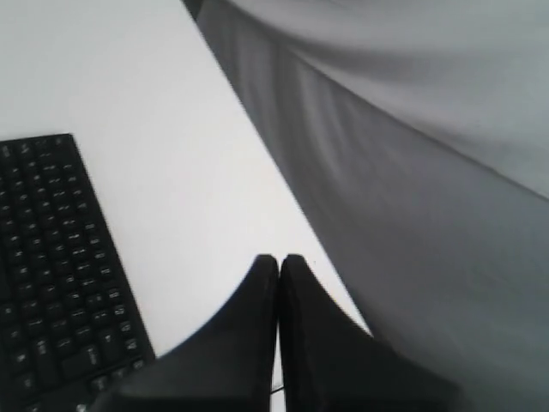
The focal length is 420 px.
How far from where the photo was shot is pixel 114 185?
553 millimetres

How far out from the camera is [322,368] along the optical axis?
61 millimetres

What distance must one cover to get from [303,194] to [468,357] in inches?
27.81

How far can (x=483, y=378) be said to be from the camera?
110.5 centimetres

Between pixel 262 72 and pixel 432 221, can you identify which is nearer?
pixel 432 221

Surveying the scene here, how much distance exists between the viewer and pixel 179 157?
2.049ft

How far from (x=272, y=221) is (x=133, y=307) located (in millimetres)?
241

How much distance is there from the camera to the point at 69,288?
44.6 cm

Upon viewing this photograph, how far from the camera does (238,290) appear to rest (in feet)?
0.300

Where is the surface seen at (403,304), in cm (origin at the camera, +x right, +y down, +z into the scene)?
(38.5, 34.4, 126.3)

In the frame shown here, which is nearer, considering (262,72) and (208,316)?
(208,316)

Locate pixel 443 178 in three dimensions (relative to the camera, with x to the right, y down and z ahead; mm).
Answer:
(412, -26, 1036)

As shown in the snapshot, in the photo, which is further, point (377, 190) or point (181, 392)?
point (377, 190)

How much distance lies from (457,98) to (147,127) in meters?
0.684

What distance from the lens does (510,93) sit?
857 mm

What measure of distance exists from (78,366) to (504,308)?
0.954 meters

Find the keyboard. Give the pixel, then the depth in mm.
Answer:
[56, 275], 448 mm

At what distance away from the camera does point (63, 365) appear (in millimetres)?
407
